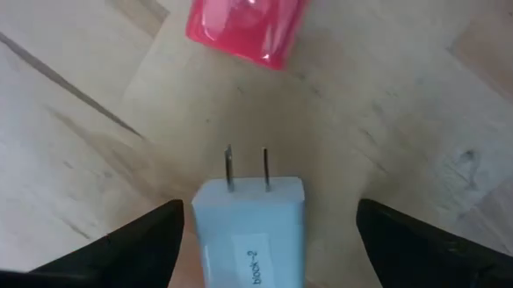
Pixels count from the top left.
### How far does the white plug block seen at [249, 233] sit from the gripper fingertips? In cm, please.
2.7 cm

